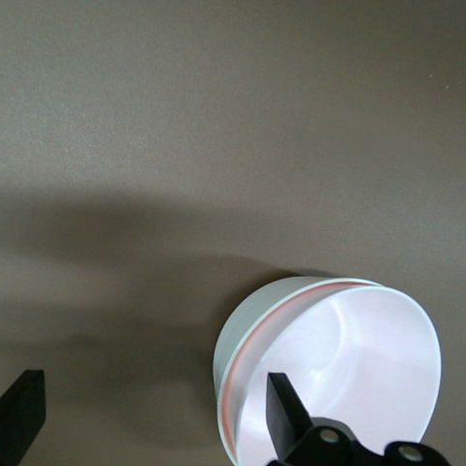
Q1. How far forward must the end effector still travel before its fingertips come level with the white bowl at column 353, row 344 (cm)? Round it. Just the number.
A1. 6

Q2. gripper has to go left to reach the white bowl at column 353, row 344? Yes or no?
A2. No.

